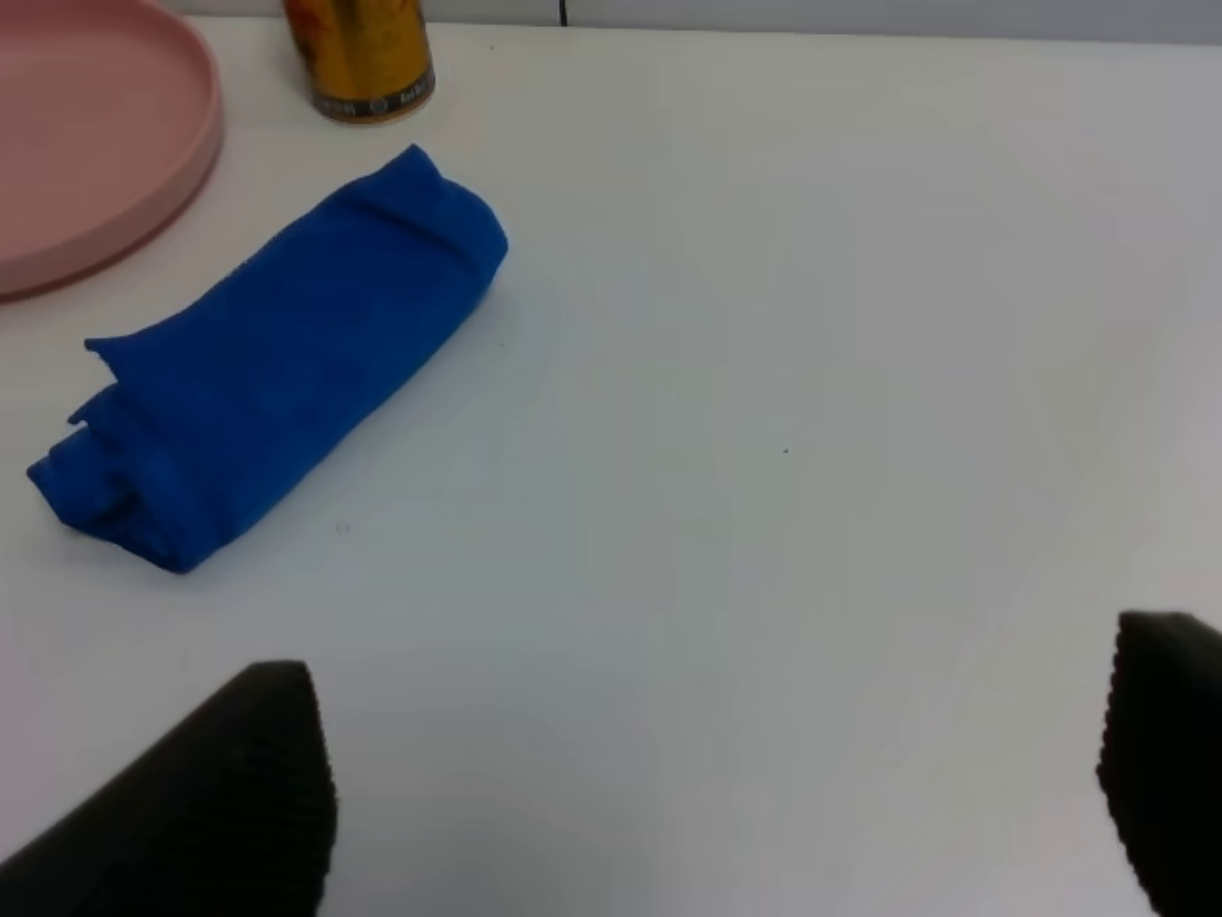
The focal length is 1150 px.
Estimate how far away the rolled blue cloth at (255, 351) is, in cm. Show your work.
True size: about 19.1 cm
Edge pixels: (70, 526), (442, 177)
Size in pixels = sqrt((442 - 70)^2 + (526 - 177)^2) = 510 px
Distance from the camera = focal length * true size / size in pixels = 1150 * 19.1 / 510 = 43.1 cm
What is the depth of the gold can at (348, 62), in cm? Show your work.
True size: about 6.3 cm
Edge pixels: (302, 62), (430, 62)
Size in pixels = 430 - 302 = 128 px
Distance from the camera = focal length * true size / size in pixels = 1150 * 6.3 / 128 = 56.6 cm
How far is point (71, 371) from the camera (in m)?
0.499
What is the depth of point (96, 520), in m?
0.426
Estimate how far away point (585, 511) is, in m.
0.438
